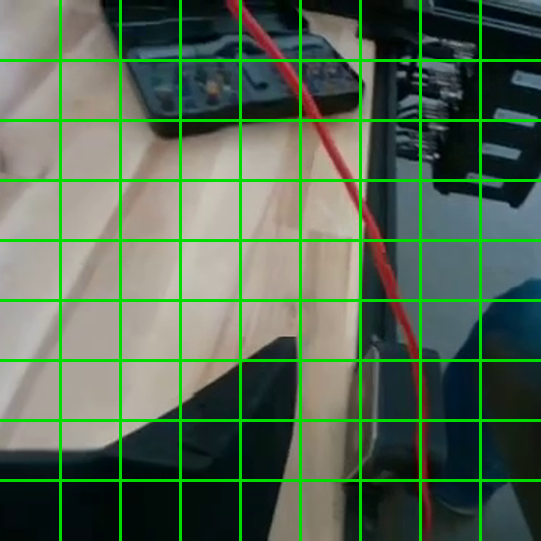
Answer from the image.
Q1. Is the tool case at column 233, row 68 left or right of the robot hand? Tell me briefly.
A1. Hmm, left.

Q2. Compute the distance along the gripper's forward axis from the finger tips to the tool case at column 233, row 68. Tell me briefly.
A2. Approximately 28.1 cm.

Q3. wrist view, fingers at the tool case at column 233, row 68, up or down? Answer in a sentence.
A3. Shift up, then it points at the tool case at column 233, row 68.

